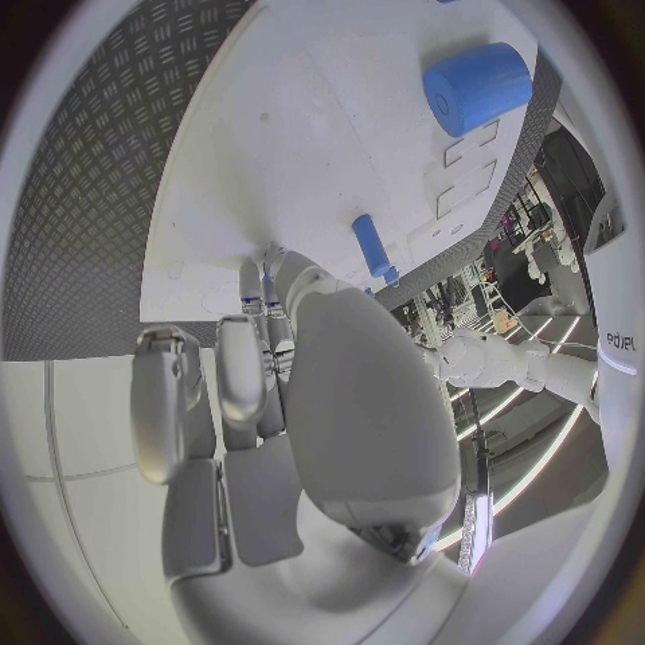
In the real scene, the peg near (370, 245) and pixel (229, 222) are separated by 9.8cm, point to point.
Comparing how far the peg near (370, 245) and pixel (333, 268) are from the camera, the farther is pixel (333, 268).
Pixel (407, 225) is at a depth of 17.5cm.
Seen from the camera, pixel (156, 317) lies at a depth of 15.6cm.
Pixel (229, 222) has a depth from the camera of 10.0cm.
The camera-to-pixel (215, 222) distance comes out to 9.5cm.
